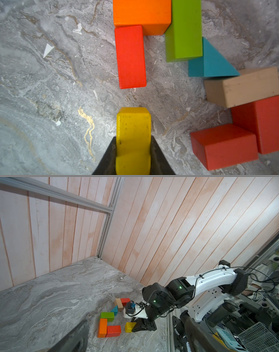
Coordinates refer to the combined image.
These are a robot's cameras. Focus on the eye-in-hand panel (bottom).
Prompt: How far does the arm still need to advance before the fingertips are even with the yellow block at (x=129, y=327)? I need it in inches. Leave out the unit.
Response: 7.8

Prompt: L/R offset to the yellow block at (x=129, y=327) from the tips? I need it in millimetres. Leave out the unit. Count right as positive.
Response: -29

